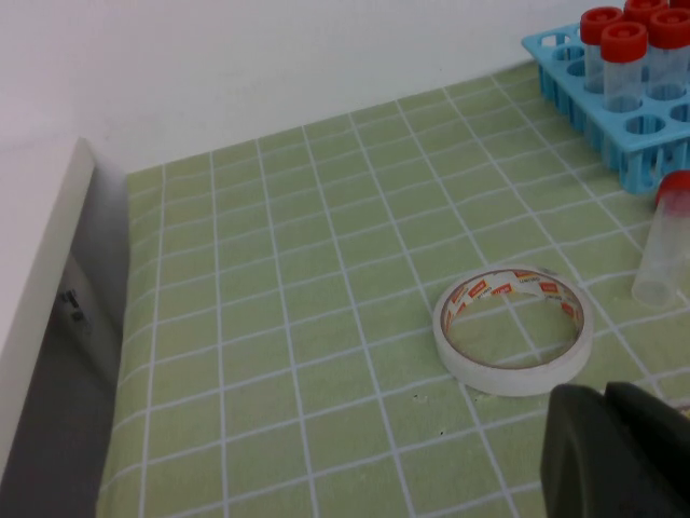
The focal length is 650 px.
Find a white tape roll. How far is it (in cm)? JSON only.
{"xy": [542, 283], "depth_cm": 43.4}
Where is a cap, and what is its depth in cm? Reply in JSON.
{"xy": [623, 38], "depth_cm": 46.4}
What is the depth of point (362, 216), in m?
0.557
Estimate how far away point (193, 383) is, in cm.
44.4
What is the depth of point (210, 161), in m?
0.689
